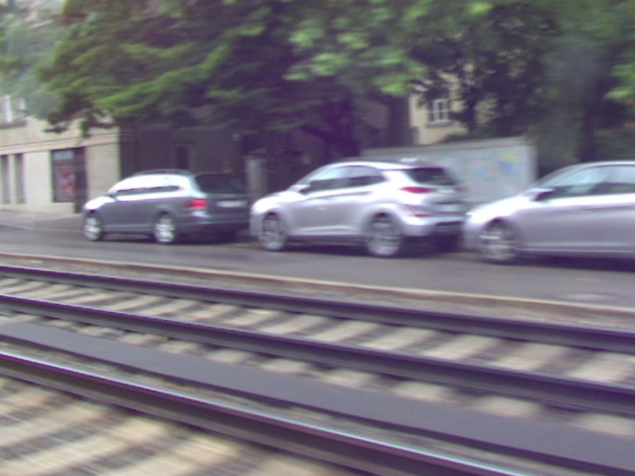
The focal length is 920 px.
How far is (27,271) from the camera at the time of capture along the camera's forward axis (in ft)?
43.2

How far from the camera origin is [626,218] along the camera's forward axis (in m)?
11.6

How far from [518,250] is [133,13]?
11567mm

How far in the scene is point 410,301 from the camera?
8.32 meters

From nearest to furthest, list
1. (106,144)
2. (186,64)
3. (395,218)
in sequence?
1. (395,218)
2. (186,64)
3. (106,144)

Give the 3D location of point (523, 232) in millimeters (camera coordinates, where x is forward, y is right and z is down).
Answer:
(12663, 2894, -79)

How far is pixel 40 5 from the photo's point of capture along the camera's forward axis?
934 inches

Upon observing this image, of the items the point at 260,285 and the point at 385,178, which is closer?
the point at 260,285

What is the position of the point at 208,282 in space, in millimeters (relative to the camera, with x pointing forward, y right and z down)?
(10300, -1175, 464)

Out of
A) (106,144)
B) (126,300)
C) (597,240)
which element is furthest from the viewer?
(106,144)

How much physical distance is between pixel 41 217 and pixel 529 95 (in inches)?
608

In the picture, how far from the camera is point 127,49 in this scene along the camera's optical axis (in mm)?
19944

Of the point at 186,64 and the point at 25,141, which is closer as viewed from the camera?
the point at 186,64

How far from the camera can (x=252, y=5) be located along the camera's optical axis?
759 inches

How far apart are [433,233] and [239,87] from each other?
7.45 metres

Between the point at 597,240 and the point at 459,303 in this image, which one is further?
the point at 597,240

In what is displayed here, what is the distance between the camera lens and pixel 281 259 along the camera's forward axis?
1409cm

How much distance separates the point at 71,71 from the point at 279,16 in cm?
483

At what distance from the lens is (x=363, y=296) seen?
8.76 m

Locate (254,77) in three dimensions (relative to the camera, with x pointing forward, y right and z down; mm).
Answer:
(21692, -1465, -3701)

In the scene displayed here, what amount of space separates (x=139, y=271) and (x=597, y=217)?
6046 mm

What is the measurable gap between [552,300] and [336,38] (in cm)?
1114

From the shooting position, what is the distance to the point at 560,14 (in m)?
24.8
